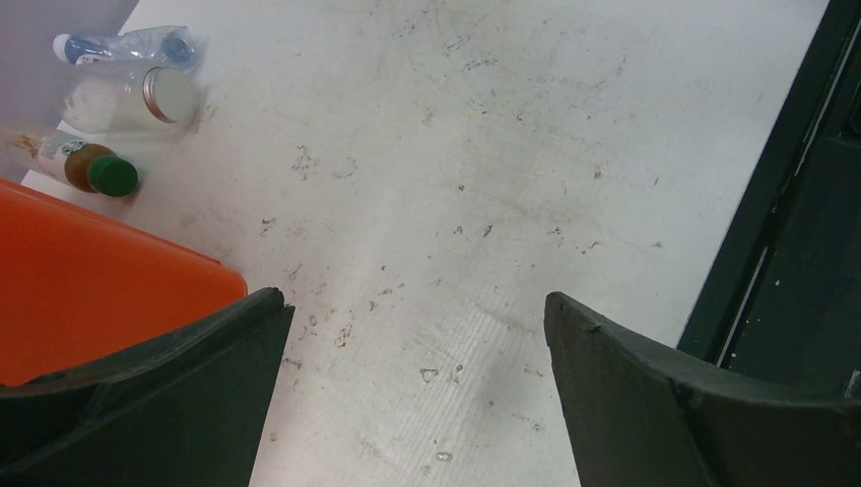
How far are the fingers' ends from the orange bin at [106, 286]?
22.8 cm

